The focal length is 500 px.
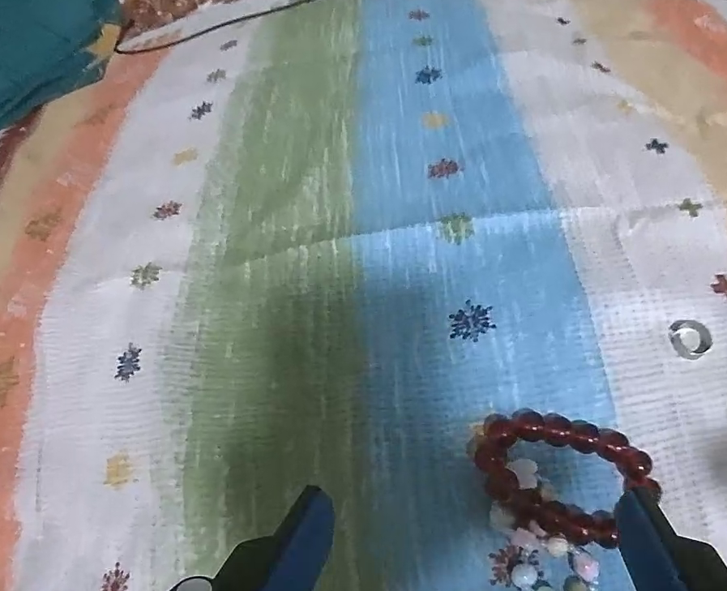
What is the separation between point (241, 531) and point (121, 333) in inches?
5.55

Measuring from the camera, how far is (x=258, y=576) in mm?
82

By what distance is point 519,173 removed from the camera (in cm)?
29.0

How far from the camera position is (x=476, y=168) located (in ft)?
0.98

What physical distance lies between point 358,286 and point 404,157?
10.4 cm

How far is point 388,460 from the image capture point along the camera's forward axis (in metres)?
0.21

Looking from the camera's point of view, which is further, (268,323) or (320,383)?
(268,323)

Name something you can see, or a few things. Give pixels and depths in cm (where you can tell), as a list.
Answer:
- red bead bracelet [563,475]
- striped cloth [303,176]: 32.0 cm

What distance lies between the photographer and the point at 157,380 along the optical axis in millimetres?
247

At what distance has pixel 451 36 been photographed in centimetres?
40.5

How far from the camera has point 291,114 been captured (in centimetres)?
36.4

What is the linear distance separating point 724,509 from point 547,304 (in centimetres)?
13.2

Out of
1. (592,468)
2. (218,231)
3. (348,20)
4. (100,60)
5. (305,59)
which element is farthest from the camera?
(100,60)

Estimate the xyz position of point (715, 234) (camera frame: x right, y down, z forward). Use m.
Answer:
(0.202, -0.044, 0.239)

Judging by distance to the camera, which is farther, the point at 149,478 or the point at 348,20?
the point at 348,20

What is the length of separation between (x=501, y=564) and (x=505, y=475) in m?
0.04

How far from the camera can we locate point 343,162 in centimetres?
32.2

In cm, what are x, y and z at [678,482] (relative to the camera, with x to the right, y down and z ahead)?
(13.5, 7.9, 17.3)
